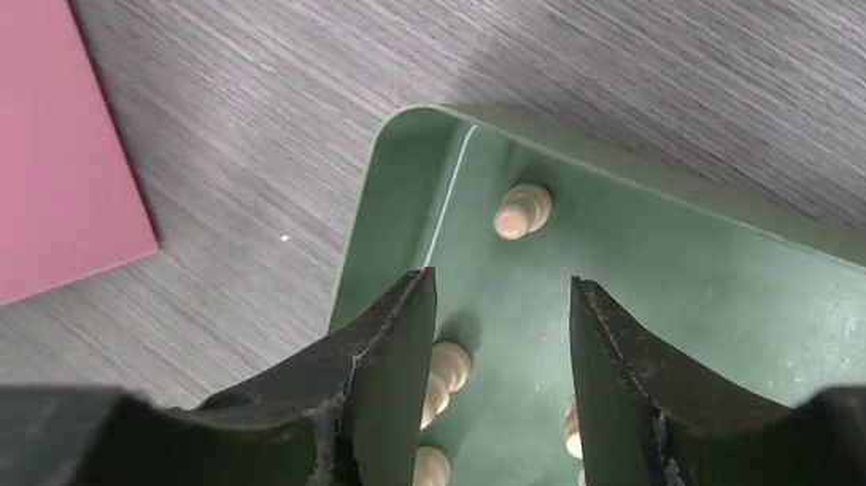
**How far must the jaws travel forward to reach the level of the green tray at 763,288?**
2.3 centimeters

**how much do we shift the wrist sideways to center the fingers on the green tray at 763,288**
Right: 8.0 centimeters

